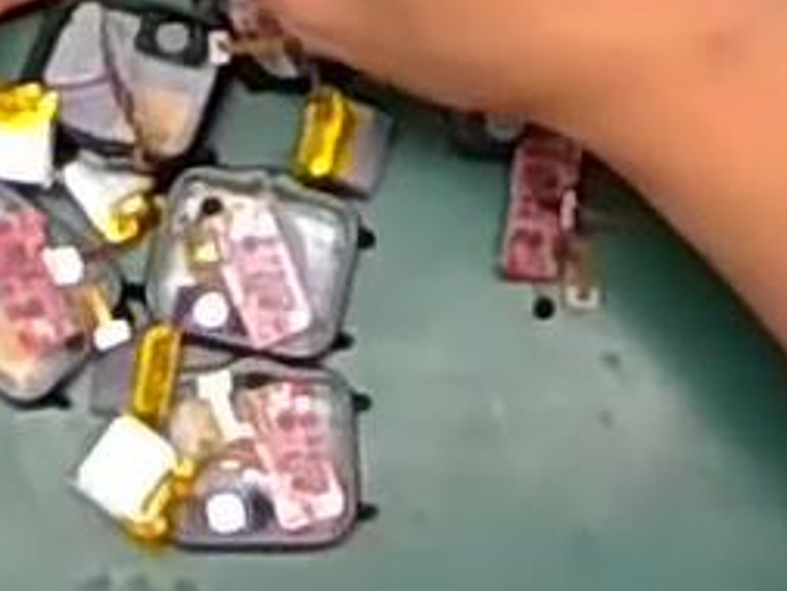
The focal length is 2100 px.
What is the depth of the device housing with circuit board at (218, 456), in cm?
44.9
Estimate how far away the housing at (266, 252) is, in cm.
46.0
